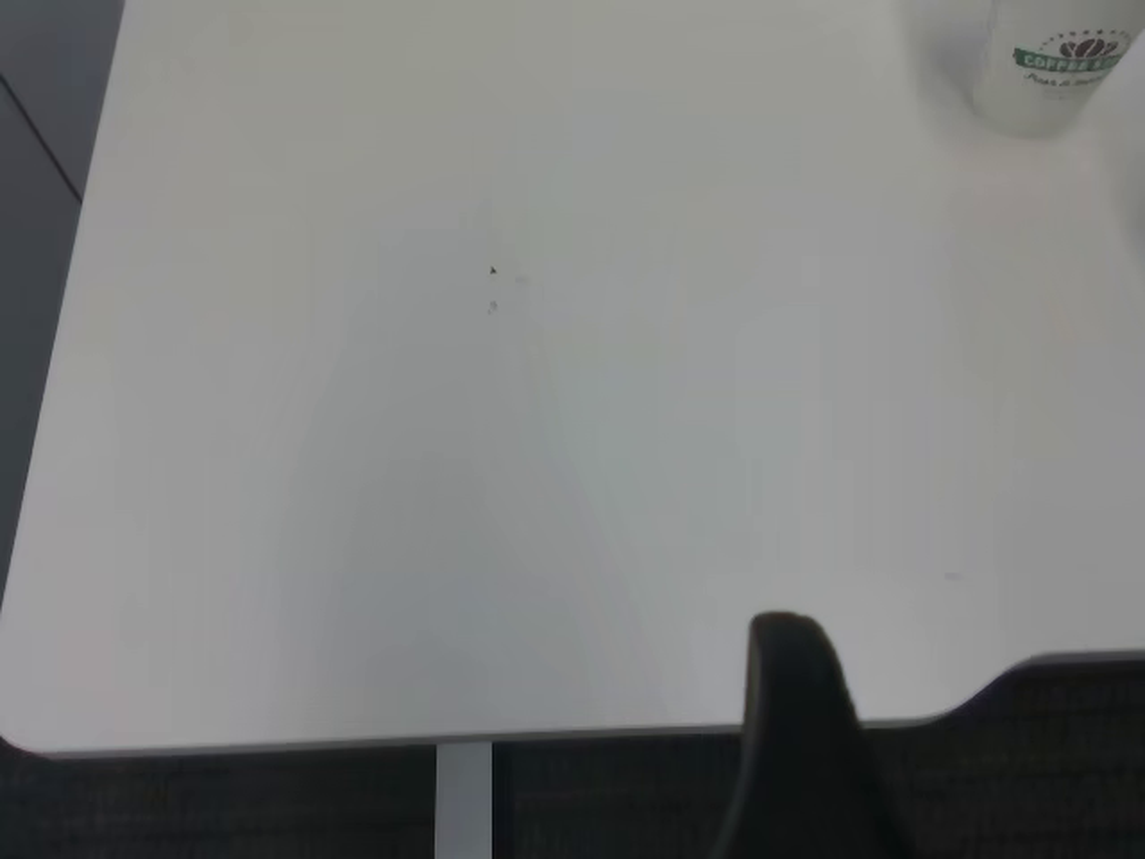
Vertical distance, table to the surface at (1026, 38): 2.4 inches
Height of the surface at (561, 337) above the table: 0.0 inches
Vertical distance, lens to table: 18.4 inches
